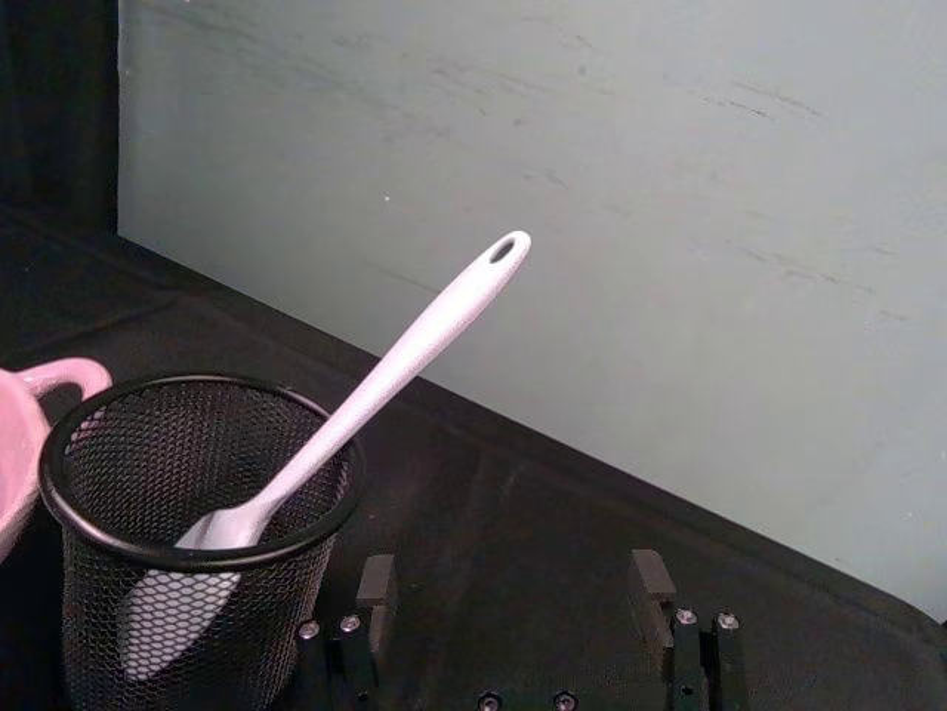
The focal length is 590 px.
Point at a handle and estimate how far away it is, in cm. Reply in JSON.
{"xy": [468, 295], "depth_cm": 19.2}
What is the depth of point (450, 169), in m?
0.70
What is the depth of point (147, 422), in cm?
19.8
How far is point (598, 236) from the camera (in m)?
0.67
